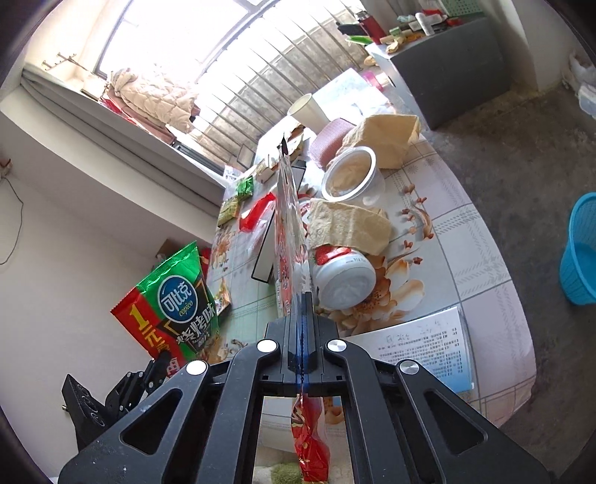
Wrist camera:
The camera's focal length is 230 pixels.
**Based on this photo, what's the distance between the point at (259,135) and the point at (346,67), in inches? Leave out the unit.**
45.9

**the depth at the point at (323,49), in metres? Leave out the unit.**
1.479

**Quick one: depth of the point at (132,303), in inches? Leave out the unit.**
7.1

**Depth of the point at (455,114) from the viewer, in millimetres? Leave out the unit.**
723

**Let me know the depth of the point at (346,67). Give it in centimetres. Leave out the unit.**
163.0

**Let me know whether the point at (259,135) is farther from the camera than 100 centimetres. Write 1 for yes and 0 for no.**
1

